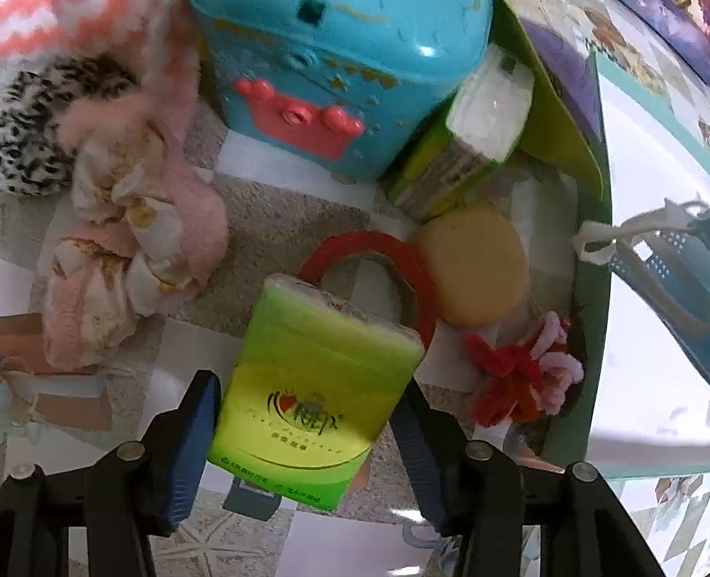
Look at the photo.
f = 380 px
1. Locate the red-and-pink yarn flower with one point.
(526,373)
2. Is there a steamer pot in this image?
Nope
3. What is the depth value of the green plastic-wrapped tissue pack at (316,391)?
Roughly 10.0 centimetres
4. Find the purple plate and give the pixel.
Not found
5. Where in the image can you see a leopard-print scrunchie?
(34,140)
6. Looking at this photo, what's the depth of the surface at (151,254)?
Roughly 10.2 centimetres
